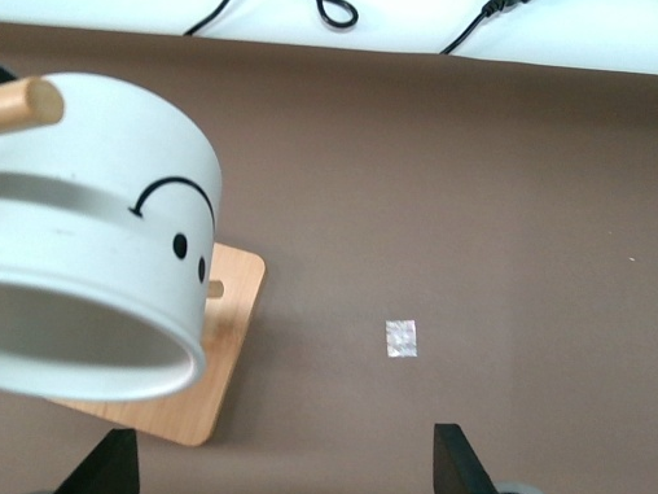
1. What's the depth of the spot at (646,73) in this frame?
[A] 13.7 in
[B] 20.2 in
[B]
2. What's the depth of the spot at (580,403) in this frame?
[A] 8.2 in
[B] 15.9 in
[B]
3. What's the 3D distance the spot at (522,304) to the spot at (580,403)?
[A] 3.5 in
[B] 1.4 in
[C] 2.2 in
[A]
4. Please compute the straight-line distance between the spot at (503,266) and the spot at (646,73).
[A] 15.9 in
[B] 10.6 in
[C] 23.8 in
[B]
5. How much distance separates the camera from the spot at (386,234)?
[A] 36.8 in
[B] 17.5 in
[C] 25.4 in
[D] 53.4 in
[B]
